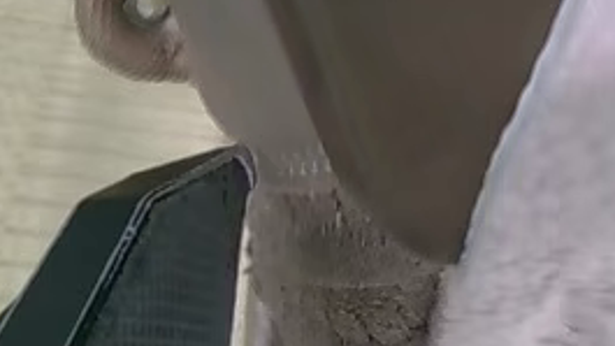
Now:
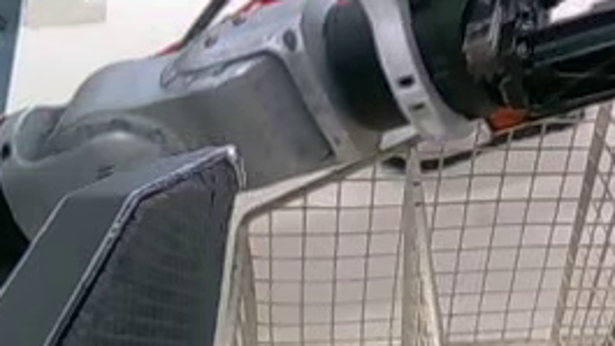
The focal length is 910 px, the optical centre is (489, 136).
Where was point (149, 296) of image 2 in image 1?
on the gripper
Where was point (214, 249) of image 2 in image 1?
on the gripper
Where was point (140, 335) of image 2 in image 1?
on the gripper
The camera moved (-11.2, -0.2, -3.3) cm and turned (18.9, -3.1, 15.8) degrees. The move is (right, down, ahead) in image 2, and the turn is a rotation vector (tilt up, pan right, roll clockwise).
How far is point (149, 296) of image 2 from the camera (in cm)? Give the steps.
Same point in image 1: it moves with the camera, so can't triangulate
Estimated depth ≈ 7.8 cm
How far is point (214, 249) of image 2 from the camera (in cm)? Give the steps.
Same point in image 1: it moves with the camera, so can't triangulate
Estimated depth ≈ 9.8 cm
